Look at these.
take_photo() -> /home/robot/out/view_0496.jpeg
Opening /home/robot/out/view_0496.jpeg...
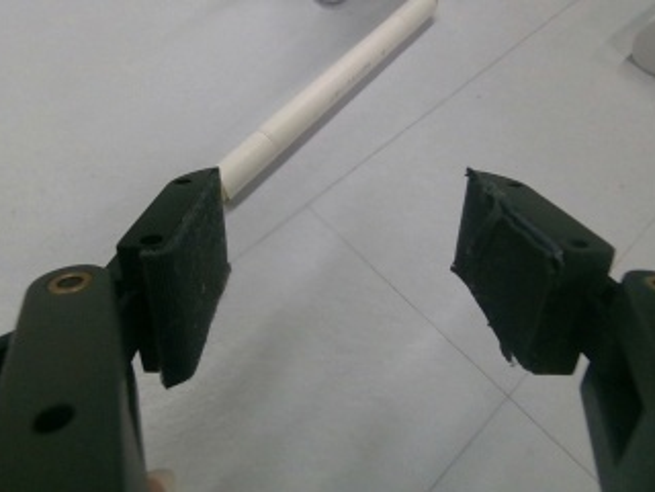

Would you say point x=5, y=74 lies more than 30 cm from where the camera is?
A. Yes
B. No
B
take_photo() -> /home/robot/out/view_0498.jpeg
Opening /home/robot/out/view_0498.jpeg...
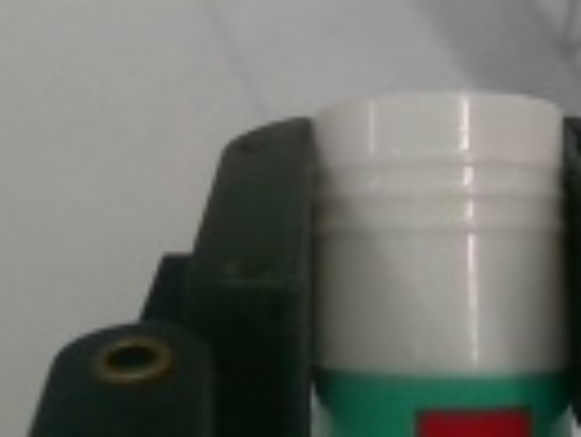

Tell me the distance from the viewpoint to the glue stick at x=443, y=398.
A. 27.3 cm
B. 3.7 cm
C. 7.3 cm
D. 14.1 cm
C
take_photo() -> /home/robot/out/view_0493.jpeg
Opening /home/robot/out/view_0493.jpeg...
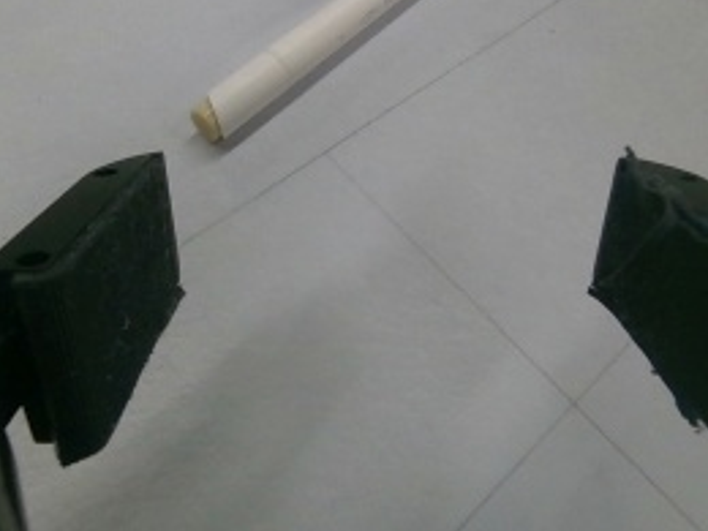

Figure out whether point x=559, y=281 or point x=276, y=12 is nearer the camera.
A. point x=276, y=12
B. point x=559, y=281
B
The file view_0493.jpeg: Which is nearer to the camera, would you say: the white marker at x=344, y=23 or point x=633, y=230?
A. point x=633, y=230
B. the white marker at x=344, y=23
A
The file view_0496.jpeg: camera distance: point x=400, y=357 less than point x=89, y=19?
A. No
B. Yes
B
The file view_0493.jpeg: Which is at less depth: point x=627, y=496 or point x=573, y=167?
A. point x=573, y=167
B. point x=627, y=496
B
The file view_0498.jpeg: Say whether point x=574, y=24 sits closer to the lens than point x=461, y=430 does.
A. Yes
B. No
B
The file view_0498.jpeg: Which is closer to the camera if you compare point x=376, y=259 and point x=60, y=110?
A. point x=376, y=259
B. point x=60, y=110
A
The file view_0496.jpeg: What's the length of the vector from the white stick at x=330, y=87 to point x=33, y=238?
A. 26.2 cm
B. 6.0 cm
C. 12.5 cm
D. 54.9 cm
C
